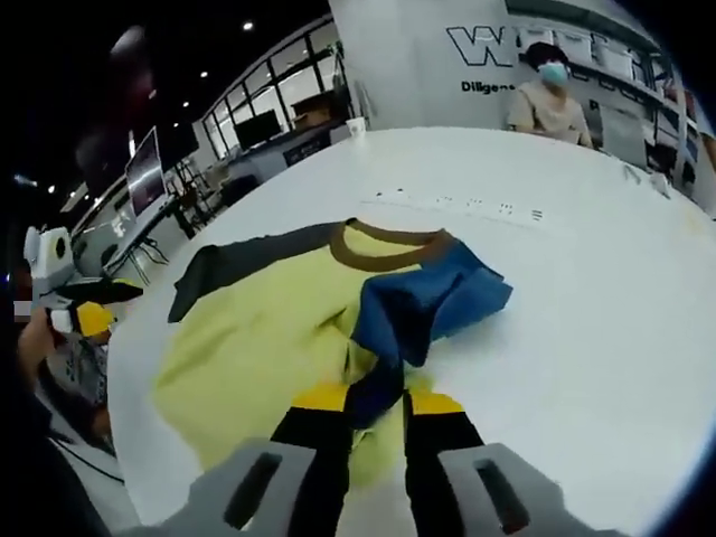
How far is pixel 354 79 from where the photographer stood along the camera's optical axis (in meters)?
1.78

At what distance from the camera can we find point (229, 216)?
62.7 centimetres

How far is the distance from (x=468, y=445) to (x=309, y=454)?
51 millimetres

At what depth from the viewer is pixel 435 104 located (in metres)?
1.73

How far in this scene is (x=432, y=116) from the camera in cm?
181.4

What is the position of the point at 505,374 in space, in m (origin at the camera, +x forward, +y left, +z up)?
(0.165, -0.115, -0.080)

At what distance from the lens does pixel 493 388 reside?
0.526 ft

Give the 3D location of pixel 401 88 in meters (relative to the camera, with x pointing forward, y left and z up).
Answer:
(1.740, -0.305, 1.860)

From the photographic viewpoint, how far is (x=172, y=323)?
0.949 ft

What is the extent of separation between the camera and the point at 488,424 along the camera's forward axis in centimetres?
14.0

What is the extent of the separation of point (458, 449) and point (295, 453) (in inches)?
2.00

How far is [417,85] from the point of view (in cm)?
166.5

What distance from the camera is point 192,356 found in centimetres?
20.3

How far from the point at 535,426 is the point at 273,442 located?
18.4 centimetres

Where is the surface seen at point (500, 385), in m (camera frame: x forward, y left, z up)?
(0.160, -0.109, -0.088)
